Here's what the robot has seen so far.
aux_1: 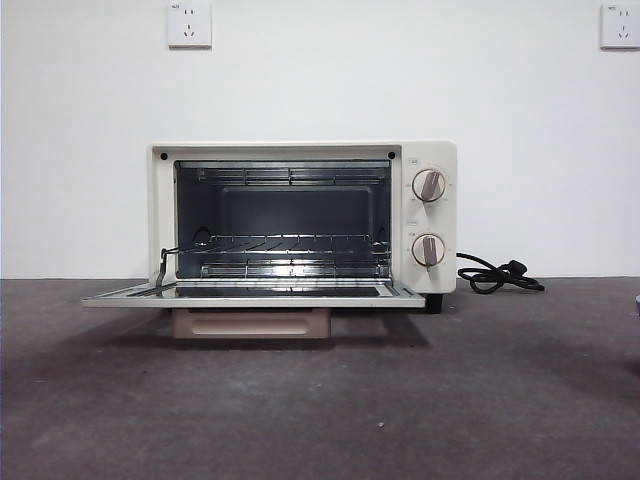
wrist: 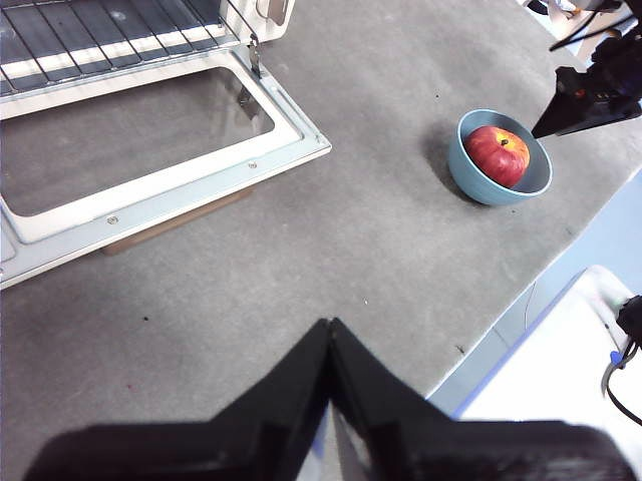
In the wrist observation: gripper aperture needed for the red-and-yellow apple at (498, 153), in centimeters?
7.4 cm
